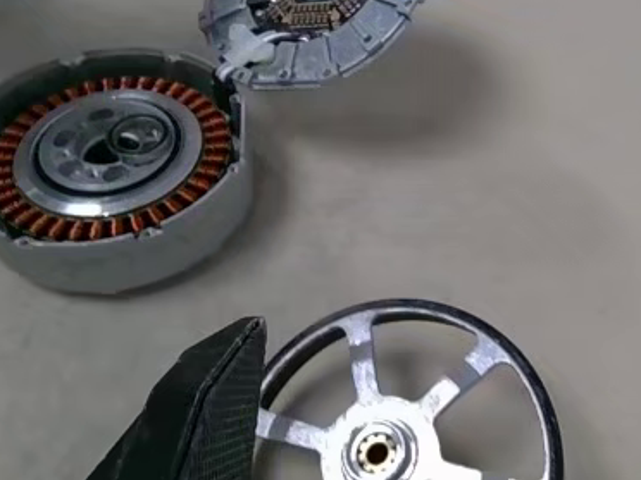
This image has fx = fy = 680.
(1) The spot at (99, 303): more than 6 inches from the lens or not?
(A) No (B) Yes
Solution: B
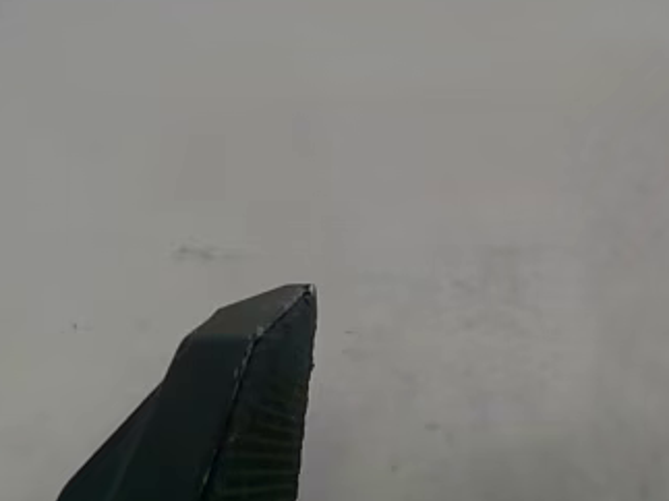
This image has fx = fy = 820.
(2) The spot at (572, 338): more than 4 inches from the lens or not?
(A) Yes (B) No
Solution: A
